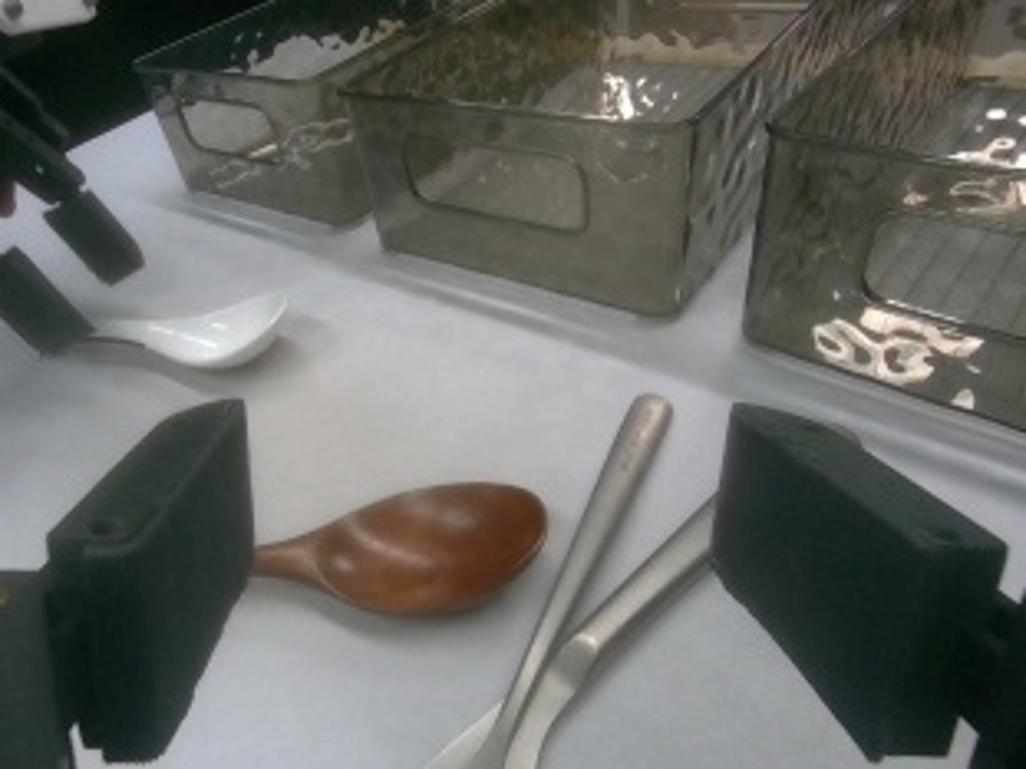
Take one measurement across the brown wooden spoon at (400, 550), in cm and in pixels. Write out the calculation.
Physical span ≈ 3.3 cm
Endpoints: (395, 497), (408, 615)
Span in pixels = √((408 − 395)² + (615 − 497)²) = 119 px
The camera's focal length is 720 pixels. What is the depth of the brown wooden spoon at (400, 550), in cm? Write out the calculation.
Depth = focal length × physical span ÷ span in pixels = 720 × 3.3 ÷ 119 = 20.0 cm
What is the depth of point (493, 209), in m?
0.287
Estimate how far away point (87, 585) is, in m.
0.065
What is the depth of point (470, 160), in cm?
27.8
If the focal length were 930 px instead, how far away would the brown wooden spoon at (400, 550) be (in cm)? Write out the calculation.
Depth = focal length × physical span ÷ span in pixels = 930 × 3.3 ÷ 119 = 25.8 cm
